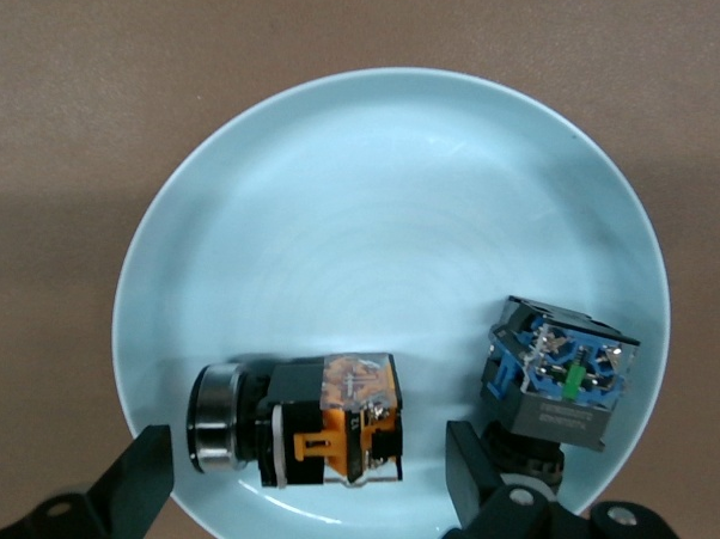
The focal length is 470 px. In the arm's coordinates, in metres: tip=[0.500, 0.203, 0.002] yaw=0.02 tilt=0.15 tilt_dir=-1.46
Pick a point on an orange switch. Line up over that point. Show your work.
Orange switch: at (313, 421)
Where the gripper would land: (312, 432)
Offset right in the picture ≈ 0.001 m
Offset up in the picture ≈ 0.020 m
Picture right, in the arm's axes = (cos(yaw), sin(yaw)) = (cos(0.02), sin(0.02)) = (1.000, 0.020)
Picture up, in the arm's axes = (-sin(yaw), cos(yaw)) = (-0.020, 1.000)
Move = offset right * picture right + offset up * picture up = 0.001 * (1.000, 0.020) + 0.020 * (-0.020, 1.000) = (0.001, 0.020) m
Target = tip + move = (0.500, 0.203) + (0.001, 0.020) = (0.501, 0.223) m
Length of the move = sqrt(0.001^2 + 0.020^2) = 0.02002 m
Already lined up (within 0.02 m)? 0.02002 >= 0.02, so no
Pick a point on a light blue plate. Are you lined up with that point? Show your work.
Light blue plate: at (398, 227)
Where the gripper would land: (312, 432)
Offset right in the picture ≈ 0.031 m
Offset up in the picture ≈ 0.071 m
Picture right, in the arm's axes = (cos(yaw), sin(yaw)) = (cos(0.02), sin(0.02)) = (1.000, 0.020)
Picture up, in the arm's axes = (-sin(yaw), cos(yaw)) = (-0.020, 1.000)
Move = offset right * picture right + offset up * picture up = 0.031 * (1.000, 0.020) + 0.071 * (-0.020, 1.000) = (0.030, 0.072) m
Target = tip + move = (0.500, 0.203) + (0.030, 0.072) = (0.530, 0.275) m
Length of the move = sqrt(0.030^2 + 0.072^2) = 0.078 m
Lined up (within 0.02 m)? 0.078 >= 0.02, so no
